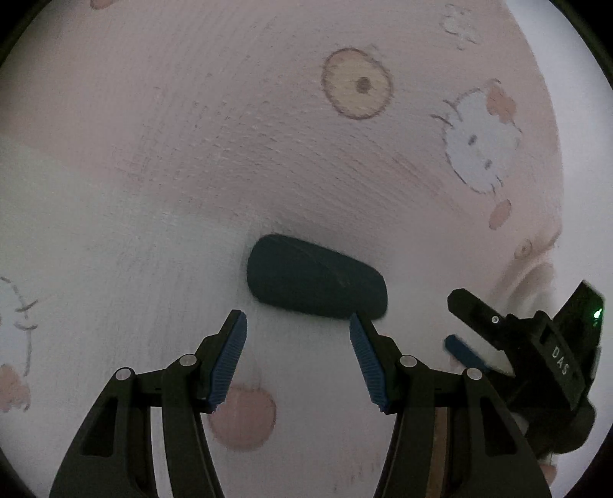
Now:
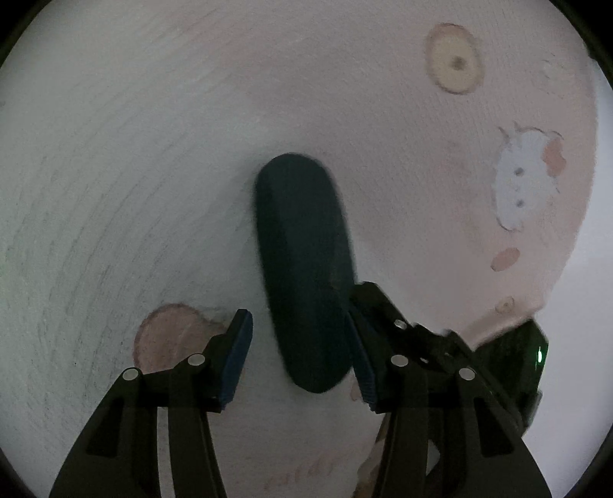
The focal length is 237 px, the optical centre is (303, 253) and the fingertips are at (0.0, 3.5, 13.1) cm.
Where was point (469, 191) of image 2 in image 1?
[433, 183]
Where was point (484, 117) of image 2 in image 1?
[412, 117]
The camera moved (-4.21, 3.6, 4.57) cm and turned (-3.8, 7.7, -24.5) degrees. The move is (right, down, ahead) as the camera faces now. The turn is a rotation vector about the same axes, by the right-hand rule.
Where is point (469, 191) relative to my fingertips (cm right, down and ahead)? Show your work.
Match in image 1: (433, 183)
Lens distortion: too large to triangulate
Estimated depth ≈ 20.7 cm
Right of the camera ≈ 18.4 cm
Down from the camera ≈ -6.8 cm
From the fingertips = (right, down, depth) − fingertips = (18.4, -6.8, 20.7) − (0.0, 3.5, 13.1) = (18.4, -10.3, 7.6) cm
If I closed now, would that point be between the fingertips? no
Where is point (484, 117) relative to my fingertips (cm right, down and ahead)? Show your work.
Match in image 1: (412, 117)
Lens distortion: too large to triangulate
Estimated depth ≈ 14.8 cm
Right of the camera ≈ 17.5 cm
Down from the camera ≈ -13.2 cm
From the fingertips = (right, down, depth) − fingertips = (17.5, -13.2, 14.8) − (0.0, 3.5, 13.1) = (17.5, -16.7, 1.7) cm
If I closed now, would that point be between the fingertips? no
